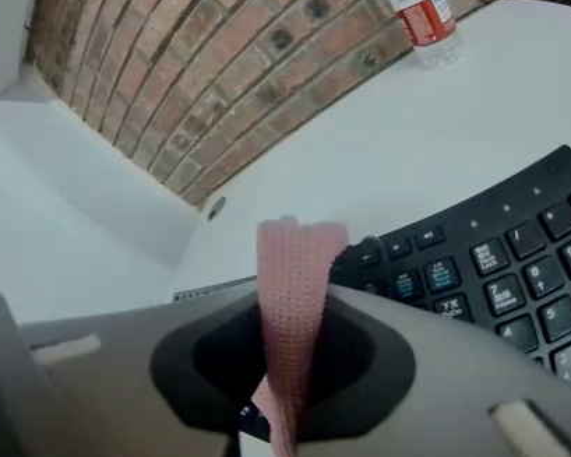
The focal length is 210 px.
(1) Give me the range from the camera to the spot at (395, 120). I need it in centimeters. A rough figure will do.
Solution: 20 cm.
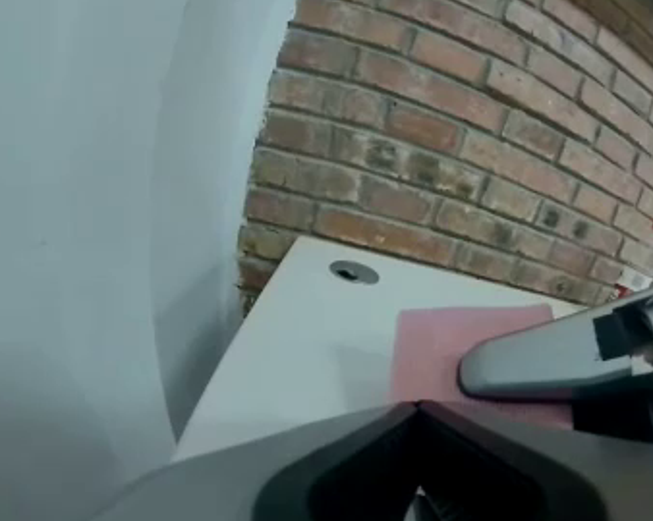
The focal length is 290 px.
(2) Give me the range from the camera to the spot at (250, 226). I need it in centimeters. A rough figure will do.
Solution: 48 cm.
